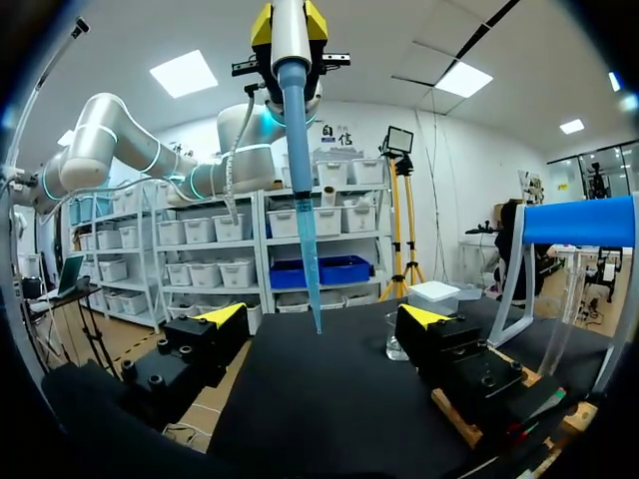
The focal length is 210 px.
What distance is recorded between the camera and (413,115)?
238.1cm

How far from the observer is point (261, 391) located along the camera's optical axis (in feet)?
0.837

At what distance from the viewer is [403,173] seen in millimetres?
1932

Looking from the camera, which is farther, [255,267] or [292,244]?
[292,244]

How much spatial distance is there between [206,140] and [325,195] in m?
1.817

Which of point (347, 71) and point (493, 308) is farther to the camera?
point (347, 71)

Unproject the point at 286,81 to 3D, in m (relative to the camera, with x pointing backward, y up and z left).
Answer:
(-0.092, 0.083, 0.020)

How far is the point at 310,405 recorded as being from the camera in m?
0.227

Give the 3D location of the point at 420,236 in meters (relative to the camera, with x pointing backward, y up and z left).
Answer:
(-2.382, -0.035, -1.188)

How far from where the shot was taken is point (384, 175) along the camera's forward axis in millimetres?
1857

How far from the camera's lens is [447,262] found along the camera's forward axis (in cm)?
243.6

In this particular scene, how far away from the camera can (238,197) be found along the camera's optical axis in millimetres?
1725

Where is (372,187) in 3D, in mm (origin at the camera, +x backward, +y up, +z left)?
(-1790, 405, -434)

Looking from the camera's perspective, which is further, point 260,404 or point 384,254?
point 384,254

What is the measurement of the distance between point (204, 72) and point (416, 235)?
9.699ft

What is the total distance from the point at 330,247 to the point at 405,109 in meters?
2.138

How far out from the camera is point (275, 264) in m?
2.117

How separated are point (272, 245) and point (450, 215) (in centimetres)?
229.6

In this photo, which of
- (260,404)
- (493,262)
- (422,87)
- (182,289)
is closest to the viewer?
(260,404)

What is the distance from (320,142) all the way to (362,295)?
1772 mm

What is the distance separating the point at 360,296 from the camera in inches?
80.96

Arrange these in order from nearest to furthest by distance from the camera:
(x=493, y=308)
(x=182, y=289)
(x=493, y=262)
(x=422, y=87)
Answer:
(x=493, y=308)
(x=182, y=289)
(x=422, y=87)
(x=493, y=262)

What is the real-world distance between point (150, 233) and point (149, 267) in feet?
1.553
